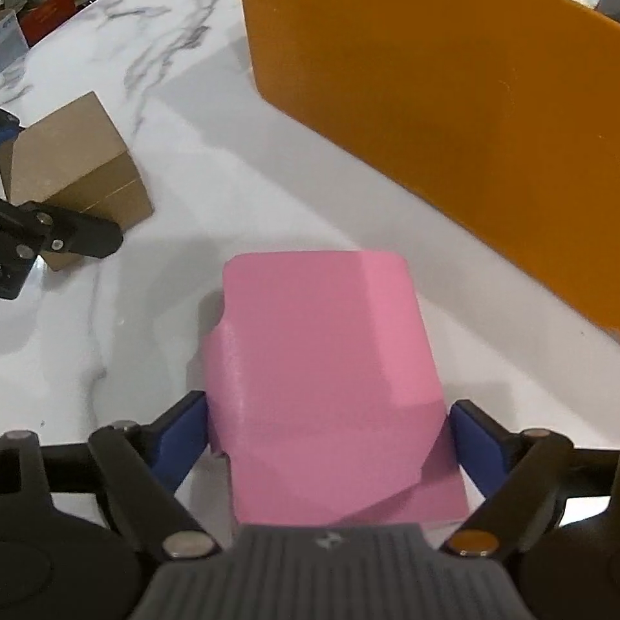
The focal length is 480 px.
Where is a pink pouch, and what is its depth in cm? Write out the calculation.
Position in the image: (329, 365)
Opposite edges: (208, 404), (438, 379)
Span in the image = √((438 − 208)² + (404 − 379)²) = 231 px
Actual span ≈ 6.3 cm
Distance from the camera = focal length × actual span / span in the image = 480 × 6.3 / 231 = 13.1 cm
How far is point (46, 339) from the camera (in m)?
0.174
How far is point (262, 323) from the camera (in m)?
0.131
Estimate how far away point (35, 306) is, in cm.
18.2
